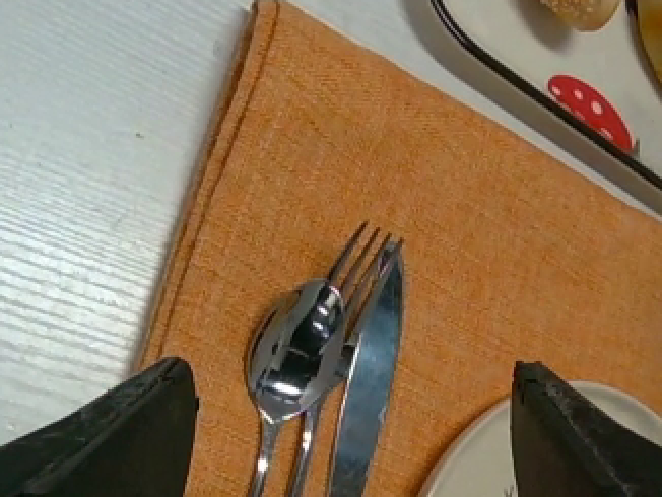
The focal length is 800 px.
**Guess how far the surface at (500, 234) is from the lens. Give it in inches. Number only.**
14.4

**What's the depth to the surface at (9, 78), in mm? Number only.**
282

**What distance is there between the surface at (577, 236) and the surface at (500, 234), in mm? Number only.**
49

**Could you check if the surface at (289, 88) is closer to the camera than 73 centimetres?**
Yes.

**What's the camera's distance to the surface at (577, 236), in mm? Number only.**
389

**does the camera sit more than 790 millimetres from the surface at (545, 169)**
No.

